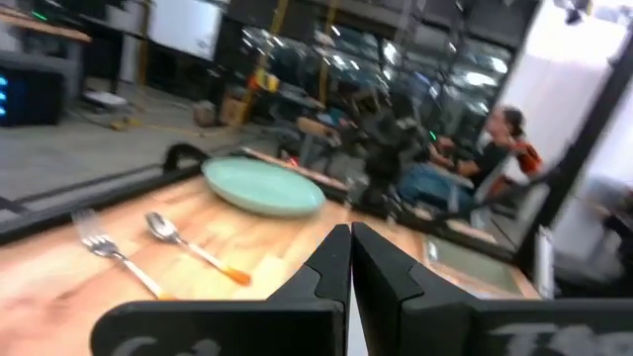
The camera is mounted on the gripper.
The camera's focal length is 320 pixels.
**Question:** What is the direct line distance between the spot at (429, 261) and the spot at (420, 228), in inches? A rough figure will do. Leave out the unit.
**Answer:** 6

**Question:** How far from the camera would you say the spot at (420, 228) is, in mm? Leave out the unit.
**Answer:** 761

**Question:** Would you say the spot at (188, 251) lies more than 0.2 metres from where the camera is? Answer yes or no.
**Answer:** Yes.

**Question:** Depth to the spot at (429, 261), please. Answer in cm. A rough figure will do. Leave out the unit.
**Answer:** 61

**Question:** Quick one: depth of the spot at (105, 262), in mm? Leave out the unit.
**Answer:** 350

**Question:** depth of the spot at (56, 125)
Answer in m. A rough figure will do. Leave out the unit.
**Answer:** 3.21

